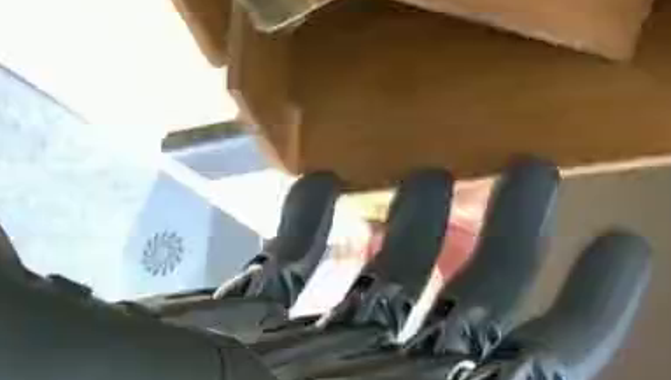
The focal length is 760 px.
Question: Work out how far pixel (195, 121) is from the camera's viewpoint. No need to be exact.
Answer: Roughly 45 centimeters.

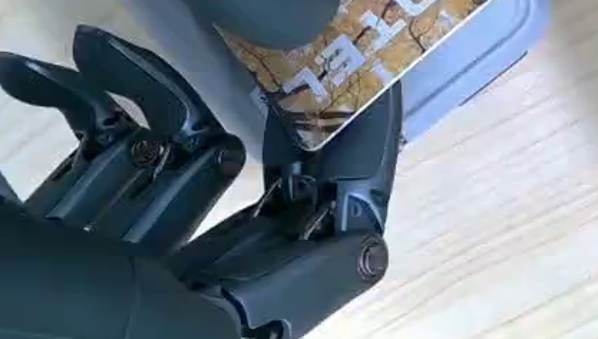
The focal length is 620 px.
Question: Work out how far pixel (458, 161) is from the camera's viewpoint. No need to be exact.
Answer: Roughly 19 centimeters.

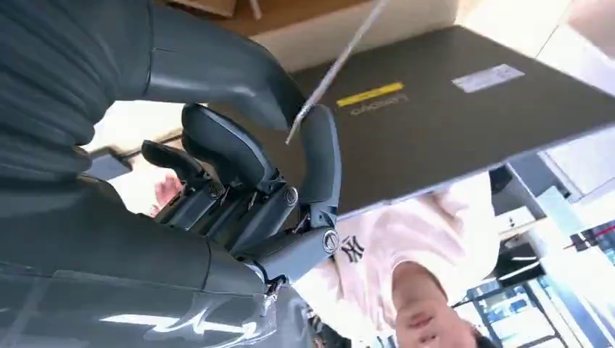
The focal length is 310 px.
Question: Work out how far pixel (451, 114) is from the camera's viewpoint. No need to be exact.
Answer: Roughly 31 centimeters.

